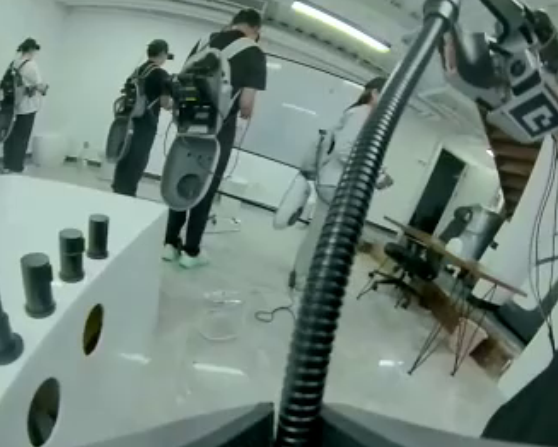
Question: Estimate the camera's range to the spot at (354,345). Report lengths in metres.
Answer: Roughly 1.331 m.

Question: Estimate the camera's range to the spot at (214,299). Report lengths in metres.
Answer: Roughly 1.358 m.

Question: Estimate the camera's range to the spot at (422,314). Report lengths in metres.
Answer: Roughly 2.037 m.

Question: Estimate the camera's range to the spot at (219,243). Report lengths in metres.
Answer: Roughly 2.154 m.

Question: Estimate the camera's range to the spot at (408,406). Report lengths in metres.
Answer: Roughly 0.944 m.

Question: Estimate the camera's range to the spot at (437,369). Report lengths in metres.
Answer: Roughly 1.301 m.

